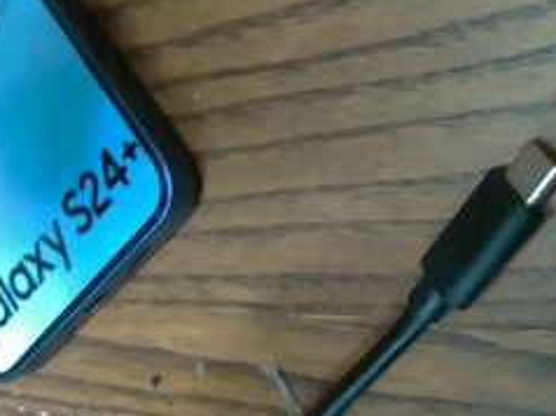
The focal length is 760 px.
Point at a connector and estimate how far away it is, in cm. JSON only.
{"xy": [487, 232], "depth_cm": 11.6}
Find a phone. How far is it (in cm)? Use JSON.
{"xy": [15, 146], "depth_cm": 15.2}
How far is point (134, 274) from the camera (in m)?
0.155
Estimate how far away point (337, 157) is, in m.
0.131
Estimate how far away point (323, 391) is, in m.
0.139
